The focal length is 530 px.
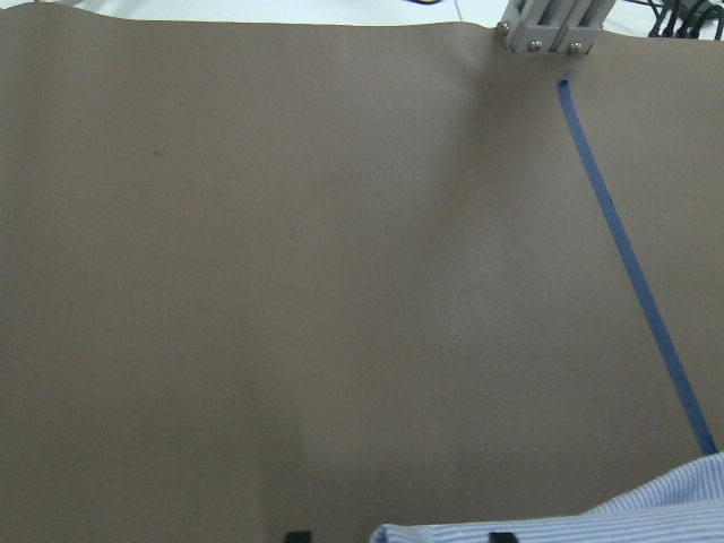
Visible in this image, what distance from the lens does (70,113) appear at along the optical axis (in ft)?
1.217

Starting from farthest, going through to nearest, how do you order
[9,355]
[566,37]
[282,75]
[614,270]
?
[566,37]
[282,75]
[614,270]
[9,355]

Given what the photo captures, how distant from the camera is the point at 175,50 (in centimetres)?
40.6

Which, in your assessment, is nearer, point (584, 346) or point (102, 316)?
point (102, 316)

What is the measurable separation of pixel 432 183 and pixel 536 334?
129 millimetres

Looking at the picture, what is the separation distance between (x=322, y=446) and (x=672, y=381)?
0.761 feet

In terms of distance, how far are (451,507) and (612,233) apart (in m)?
0.230

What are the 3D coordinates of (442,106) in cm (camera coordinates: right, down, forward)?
(6.4, -13.3, 41.9)

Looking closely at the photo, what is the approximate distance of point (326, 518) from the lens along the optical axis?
0.288 m

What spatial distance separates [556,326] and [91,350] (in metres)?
0.292

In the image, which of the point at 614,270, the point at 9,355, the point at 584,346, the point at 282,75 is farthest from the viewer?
the point at 282,75

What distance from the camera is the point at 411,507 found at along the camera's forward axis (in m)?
0.295

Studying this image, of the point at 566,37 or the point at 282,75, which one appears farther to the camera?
the point at 566,37

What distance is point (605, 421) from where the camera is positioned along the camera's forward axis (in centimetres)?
32.8

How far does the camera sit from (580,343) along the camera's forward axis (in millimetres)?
350

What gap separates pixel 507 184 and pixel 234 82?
0.726 feet

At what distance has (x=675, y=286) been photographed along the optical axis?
37.8 centimetres

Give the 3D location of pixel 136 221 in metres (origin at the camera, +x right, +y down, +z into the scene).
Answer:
(-0.149, -0.035, 0.346)

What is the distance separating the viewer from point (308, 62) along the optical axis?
41.9cm

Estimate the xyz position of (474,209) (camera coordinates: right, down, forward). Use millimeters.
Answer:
(81, -47, 382)

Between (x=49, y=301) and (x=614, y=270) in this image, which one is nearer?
(x=49, y=301)

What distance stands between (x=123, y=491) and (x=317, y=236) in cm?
18.7

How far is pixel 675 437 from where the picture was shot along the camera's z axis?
0.327m
